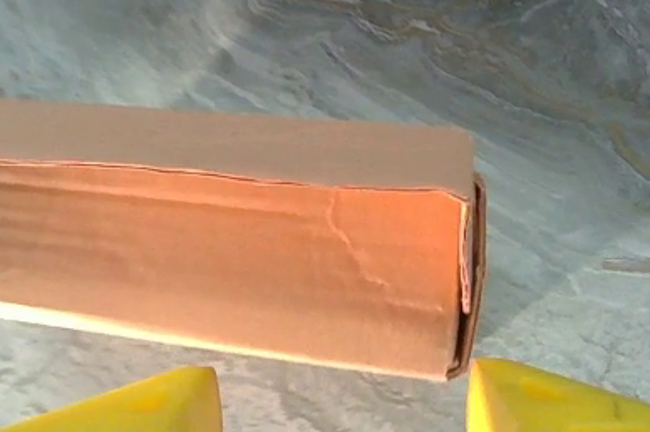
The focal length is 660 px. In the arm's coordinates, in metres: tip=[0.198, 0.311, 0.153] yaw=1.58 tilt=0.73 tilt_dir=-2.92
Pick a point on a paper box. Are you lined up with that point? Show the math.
Paper box: at (310, 240)
Where the gripper would land if lowered vertically: (376, 379)
Gap right in the image: about -0.013 m
Gap up in the image: about 0.027 m
Image right, in the arm's axes = (cos(yaw), sin(yaw)) = (cos(1.58), sin(1.58)) = (-0.009, 1.000)
Image up, in the arm's axes = (-sin(yaw), cos(yaw)) = (-1.000, -0.009)
Move = gap right * image right + gap up * image up = -0.013 * (-0.009, 1.000) + 0.027 * (-1.000, -0.009) = (-0.027, -0.013) m
New position = tip + move = (0.198, 0.311) + (-0.027, -0.013) = (0.171, 0.298) m
Length of the move = sqrt((-0.027)^2 + (-0.013)^2) = 0.030 m
Lined up (within 0.02 m)? 0.030 >= 0.02, so no
